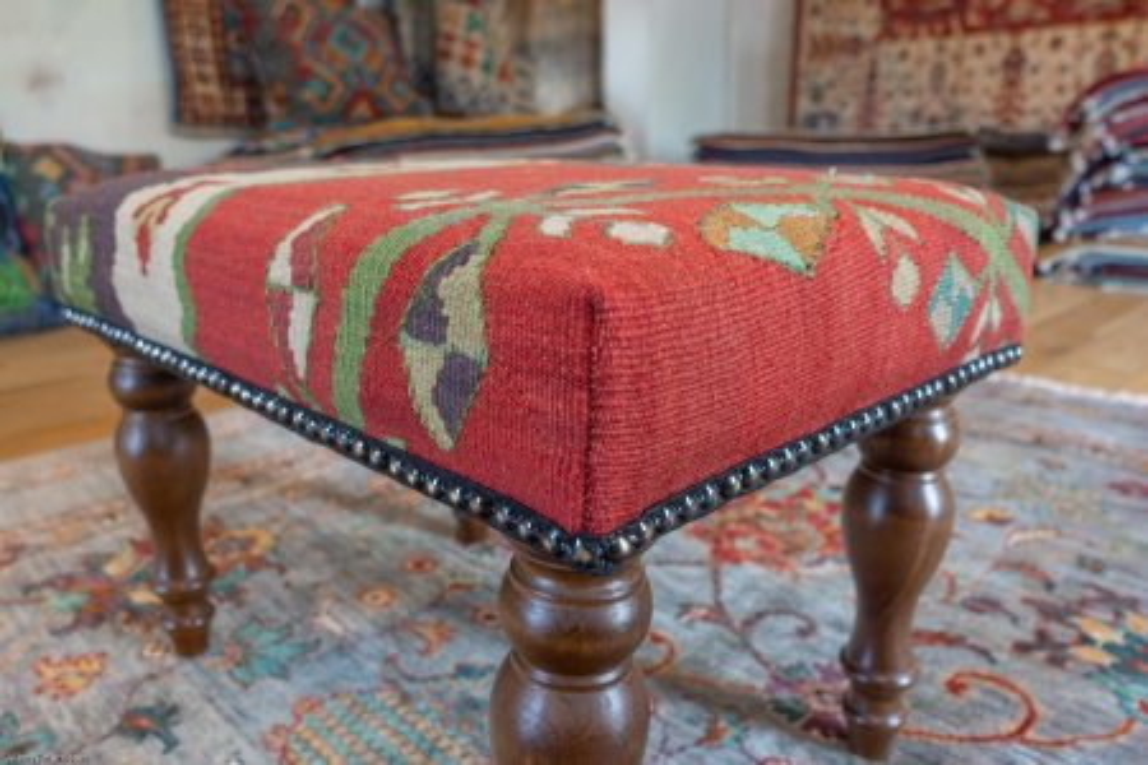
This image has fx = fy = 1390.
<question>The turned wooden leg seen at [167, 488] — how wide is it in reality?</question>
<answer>0.2 feet</answer>
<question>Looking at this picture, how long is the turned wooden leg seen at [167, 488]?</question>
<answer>0.8 feet</answer>
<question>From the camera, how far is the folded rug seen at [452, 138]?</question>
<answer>9.7 feet</answer>
